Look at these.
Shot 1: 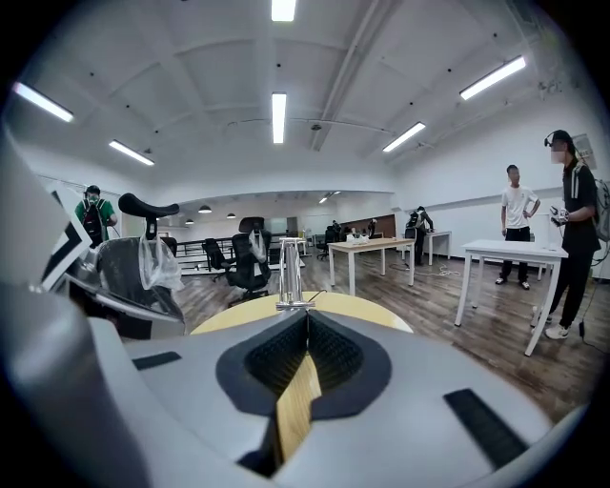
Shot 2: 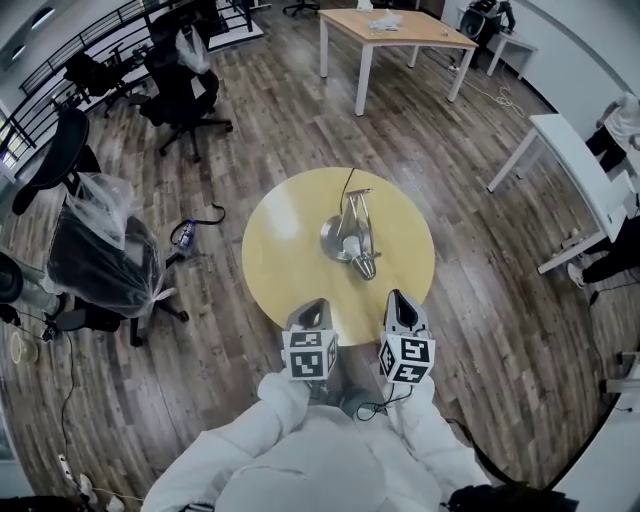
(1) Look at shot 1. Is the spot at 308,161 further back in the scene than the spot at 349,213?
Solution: no
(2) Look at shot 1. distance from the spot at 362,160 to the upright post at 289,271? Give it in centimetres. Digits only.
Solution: 485
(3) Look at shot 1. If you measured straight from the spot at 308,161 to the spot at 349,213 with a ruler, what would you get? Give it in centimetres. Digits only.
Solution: 261
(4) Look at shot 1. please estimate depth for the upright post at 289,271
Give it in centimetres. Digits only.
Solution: 32
